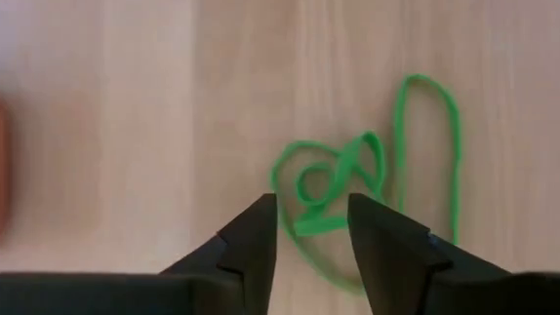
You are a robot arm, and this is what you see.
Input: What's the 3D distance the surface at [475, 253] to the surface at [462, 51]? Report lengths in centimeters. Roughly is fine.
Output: 9
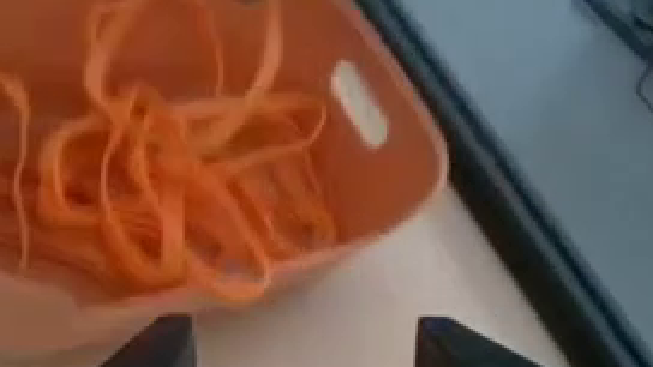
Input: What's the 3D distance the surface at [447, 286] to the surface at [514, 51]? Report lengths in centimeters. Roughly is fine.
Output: 188
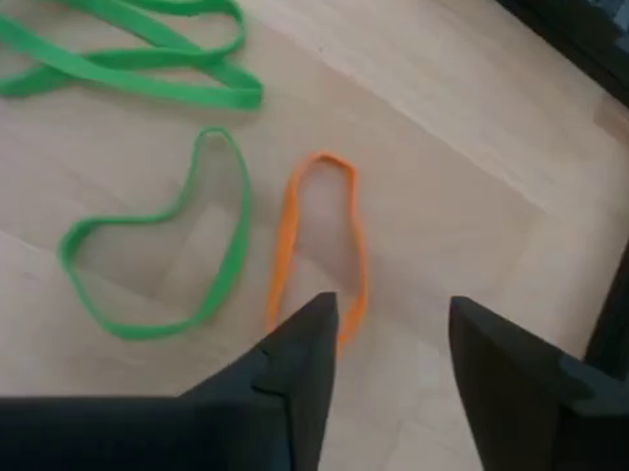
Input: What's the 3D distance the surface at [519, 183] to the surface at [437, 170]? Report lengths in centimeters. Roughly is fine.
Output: 4
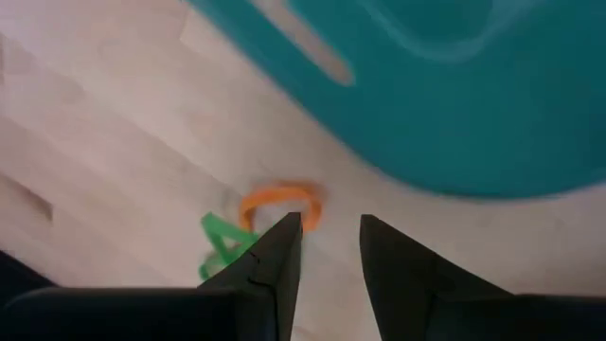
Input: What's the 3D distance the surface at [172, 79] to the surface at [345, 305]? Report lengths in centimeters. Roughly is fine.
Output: 13
